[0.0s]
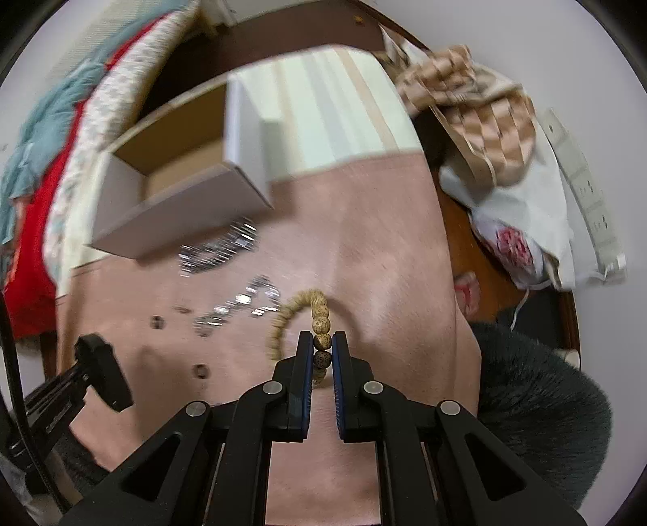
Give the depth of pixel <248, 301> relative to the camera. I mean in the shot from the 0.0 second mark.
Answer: approx. 0.192 metres
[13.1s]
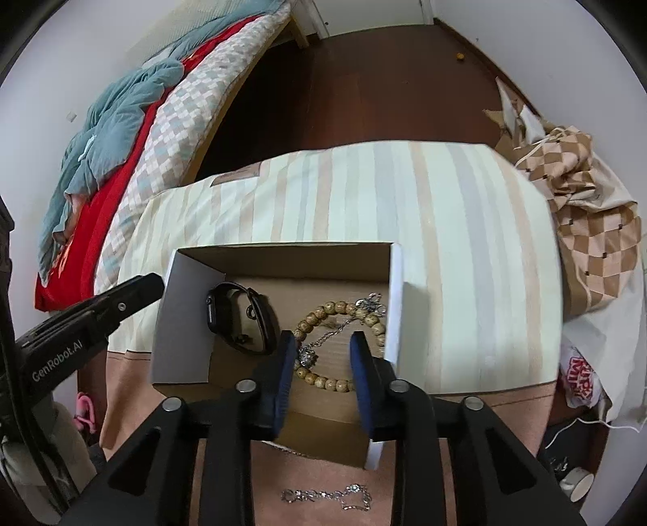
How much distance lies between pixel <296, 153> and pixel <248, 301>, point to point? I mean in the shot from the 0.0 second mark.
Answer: approx. 0.140 metres
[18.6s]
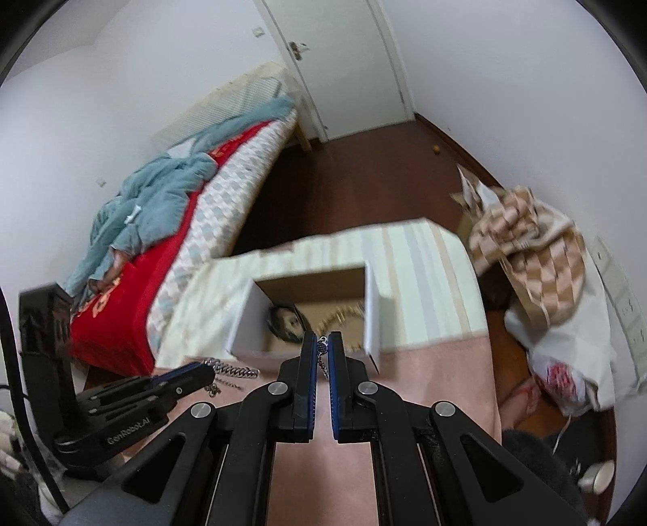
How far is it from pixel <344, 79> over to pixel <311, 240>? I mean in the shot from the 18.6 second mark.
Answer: approx. 1.989 metres
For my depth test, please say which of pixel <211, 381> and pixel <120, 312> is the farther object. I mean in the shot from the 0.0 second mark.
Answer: pixel <120, 312>
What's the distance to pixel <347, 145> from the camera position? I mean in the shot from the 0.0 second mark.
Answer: approx. 0.203 metres
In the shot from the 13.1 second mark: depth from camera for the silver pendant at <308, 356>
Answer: approx. 0.190 metres
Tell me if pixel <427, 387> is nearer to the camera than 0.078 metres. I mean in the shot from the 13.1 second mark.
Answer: no
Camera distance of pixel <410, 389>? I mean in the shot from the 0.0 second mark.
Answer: approx. 0.160 metres
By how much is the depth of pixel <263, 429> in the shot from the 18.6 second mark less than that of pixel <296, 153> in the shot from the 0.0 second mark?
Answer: 0.155 metres
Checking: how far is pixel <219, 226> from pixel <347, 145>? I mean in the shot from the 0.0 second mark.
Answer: approx. 0.137 metres
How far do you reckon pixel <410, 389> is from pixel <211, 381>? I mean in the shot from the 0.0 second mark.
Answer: approx. 0.161 metres
